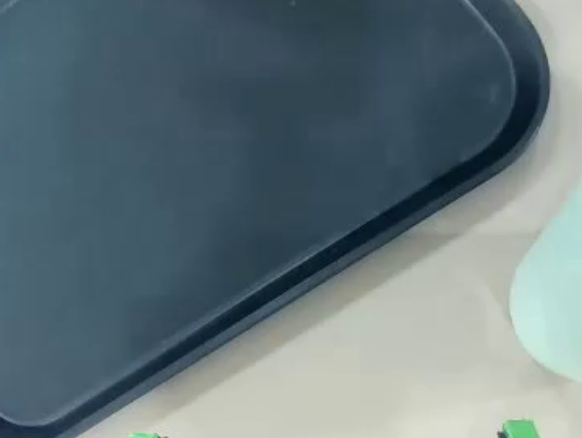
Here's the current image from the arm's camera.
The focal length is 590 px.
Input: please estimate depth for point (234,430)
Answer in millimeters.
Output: 247 mm
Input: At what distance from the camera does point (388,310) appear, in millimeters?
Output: 247 mm
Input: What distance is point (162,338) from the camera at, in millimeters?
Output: 257 mm
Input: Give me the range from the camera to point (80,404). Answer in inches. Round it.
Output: 10 in
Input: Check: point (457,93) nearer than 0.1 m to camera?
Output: No
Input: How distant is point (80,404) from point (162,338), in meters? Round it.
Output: 0.05 m
